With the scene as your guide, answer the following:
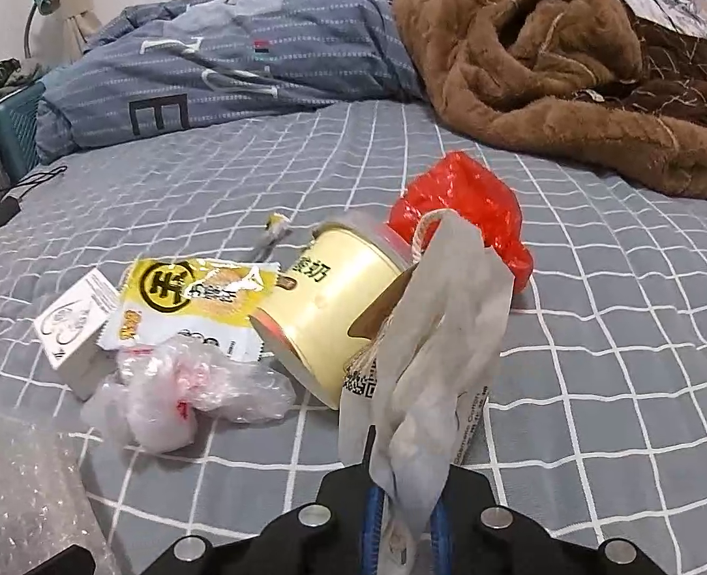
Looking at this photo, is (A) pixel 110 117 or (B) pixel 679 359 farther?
(A) pixel 110 117

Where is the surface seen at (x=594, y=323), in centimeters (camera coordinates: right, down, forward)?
(16.0, 2.0, 23.3)

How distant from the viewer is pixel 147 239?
374 millimetres

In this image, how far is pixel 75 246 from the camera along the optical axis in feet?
1.289

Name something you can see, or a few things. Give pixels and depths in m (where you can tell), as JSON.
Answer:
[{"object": "white paper bag", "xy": [437, 360], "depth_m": 0.084}, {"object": "red bag", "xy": [464, 209]}]

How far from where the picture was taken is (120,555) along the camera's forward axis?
139 mm

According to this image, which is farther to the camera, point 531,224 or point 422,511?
point 531,224

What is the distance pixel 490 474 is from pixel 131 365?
0.184m

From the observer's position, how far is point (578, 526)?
13.4 centimetres

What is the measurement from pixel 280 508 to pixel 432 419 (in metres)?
0.115

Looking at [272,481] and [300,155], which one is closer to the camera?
[272,481]

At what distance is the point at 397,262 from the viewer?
0.177 m

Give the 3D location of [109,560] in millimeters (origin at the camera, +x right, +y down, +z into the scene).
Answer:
(-127, 125, 136)

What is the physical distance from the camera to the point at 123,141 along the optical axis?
0.766m

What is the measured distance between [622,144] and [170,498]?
540mm

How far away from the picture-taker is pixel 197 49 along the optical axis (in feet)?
2.235

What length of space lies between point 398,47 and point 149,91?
0.513 meters

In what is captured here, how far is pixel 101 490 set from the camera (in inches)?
6.68
